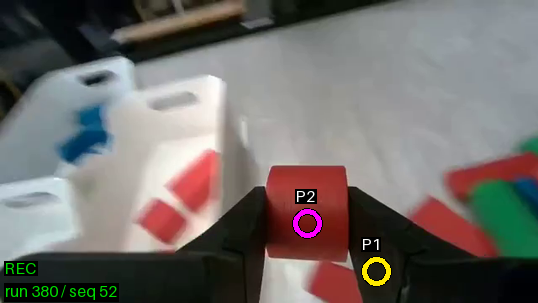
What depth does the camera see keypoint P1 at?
7.2 cm.
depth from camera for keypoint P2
9.0 cm.
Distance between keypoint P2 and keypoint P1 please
2.6 cm.
